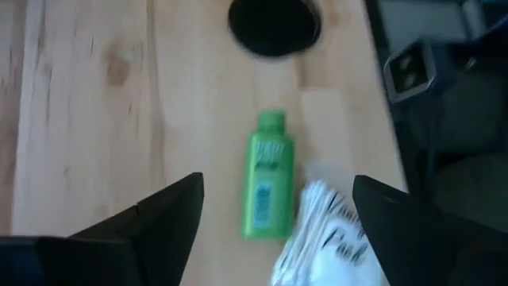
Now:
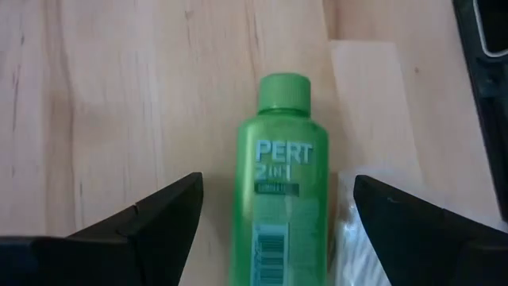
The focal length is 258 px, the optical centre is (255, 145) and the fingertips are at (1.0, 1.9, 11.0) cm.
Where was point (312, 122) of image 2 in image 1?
[285, 135]
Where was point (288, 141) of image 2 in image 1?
[273, 143]
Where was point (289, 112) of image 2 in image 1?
[273, 129]
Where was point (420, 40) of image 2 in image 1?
[355, 87]
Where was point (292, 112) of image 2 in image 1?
[275, 129]
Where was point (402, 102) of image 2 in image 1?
[342, 124]
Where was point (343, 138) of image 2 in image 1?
[306, 144]
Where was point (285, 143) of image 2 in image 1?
[271, 144]
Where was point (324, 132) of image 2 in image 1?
[291, 139]
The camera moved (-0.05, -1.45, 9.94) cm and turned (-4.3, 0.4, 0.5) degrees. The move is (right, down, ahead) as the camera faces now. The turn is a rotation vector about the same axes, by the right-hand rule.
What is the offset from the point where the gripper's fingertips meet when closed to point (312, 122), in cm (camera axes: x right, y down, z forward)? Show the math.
Same point in image 1: (285, 135)
Lens distortion: small
Without the rotation = (285, 135) rotated by (4.3, -0.4, -0.5) degrees = (283, 115)
Parallax in x = 283 - 312 = -29 px
Pixels from centre = 283 - 255 = 28 px
Depth = (focal length * move right - pixels from centre * move ahead) / parallax = (258 * (-0.05) - 28 * 9.94) / (-29) = (-12.9 - 278.32) / (-29) = -291.22 / (-29) = 10.0 cm
Right of the camera = (x - centre x) * depth / focal length = (312 - 255) * 10.0 / 258 = 2.2 cm
Down from the camera = (y - centre y) * depth / focal length = (122 - 145) * 10.0 / 258 = -0.9 cm
From the fingertips = (right, down, depth) - fingertips = (2.2, -0.9, 10.0) - (1.0, 1.9, 11.0) = (1.2, -2.8, -1.0) cm
Is that point where the fingertips would close? no
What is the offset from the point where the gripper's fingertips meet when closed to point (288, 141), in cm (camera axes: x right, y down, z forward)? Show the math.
Same point in image 1: (273, 143)
Lens distortion: small, but the shift is too small to rely on once the turn is undone
Estimated depth: about 9.6 cm
Right of the camera = (x - centre x) * depth / focal length = (288 - 255) * 9.6 / 258 = 1.2 cm
Down from the camera = (y - centre y) * depth / focal length = (141 - 145) * 9.6 / 258 = -0.1 cm
From the fingertips = (right, down, depth) - fingertips = (1.2, -0.1, 9.6) - (1.0, 1.9, 11.0) = (0.2, -2.0, -1.4) cm
Is that point where the fingertips would close? no
